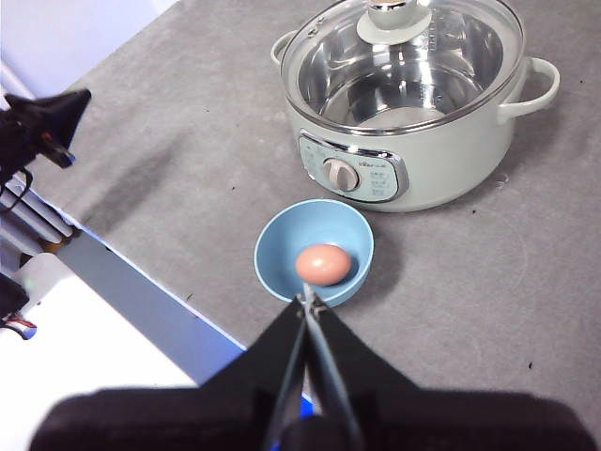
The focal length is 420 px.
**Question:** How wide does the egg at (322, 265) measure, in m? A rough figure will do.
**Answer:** Just about 0.04 m.

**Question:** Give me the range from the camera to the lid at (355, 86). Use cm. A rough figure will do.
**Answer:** It's 52 cm away.

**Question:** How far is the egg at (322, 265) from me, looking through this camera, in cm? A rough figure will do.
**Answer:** 42 cm from the camera.

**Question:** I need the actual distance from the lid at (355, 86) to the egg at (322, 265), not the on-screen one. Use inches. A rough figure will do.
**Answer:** Around 9 in, point to point.

